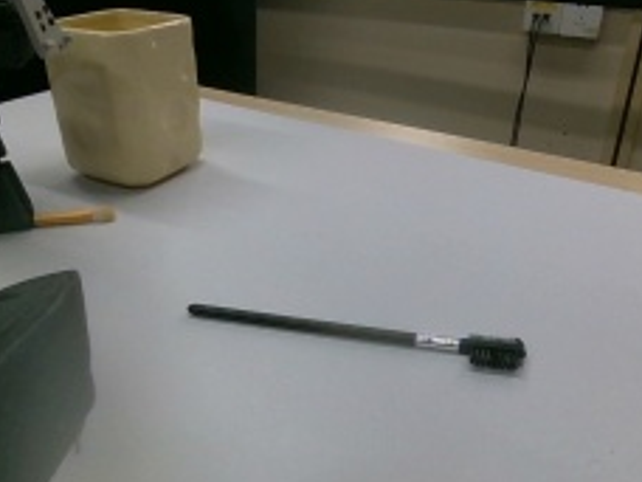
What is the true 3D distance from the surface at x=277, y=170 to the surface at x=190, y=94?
85 millimetres
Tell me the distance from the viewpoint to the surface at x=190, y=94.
451 millimetres
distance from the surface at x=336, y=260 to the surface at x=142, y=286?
109 millimetres
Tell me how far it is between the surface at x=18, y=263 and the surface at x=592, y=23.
1369 millimetres
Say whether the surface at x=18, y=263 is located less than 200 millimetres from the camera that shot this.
no
